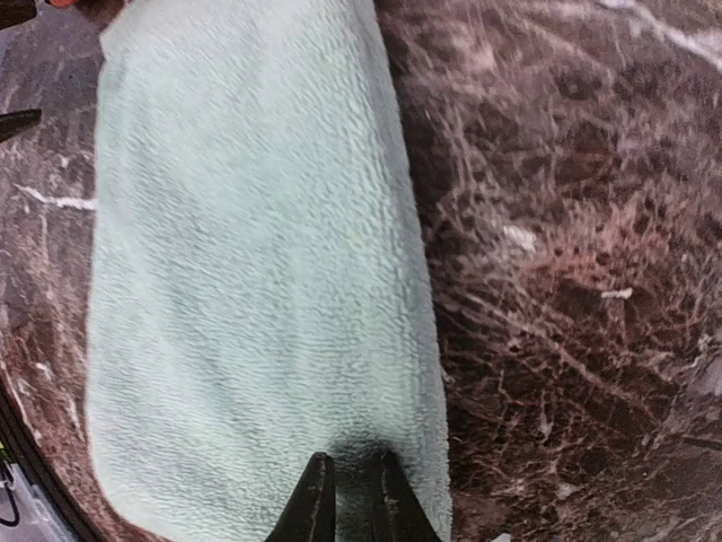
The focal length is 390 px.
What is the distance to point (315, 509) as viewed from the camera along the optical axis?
6.5 centimetres

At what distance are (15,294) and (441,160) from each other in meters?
0.314

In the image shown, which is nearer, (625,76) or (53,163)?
(625,76)

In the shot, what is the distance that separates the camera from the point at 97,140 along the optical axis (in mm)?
159

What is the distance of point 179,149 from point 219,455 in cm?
10.9

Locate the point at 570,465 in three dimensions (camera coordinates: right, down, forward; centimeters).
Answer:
(5.9, 5.2, 8.3)

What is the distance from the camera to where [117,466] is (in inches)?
5.13

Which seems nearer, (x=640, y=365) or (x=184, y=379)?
(x=640, y=365)

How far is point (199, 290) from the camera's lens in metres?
0.120

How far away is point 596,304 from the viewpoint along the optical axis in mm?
83

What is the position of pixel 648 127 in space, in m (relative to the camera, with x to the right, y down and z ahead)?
(0.078, -0.038, 0.076)

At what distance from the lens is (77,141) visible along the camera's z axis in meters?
0.180

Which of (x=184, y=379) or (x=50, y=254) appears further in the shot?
(x=50, y=254)

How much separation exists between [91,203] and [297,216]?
13.5 cm

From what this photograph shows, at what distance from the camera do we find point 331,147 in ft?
0.331

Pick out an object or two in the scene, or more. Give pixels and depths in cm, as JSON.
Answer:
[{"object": "cloth", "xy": [247, 260], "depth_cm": 11.4}]

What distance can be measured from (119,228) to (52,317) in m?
0.109

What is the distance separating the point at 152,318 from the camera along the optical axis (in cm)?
13.0
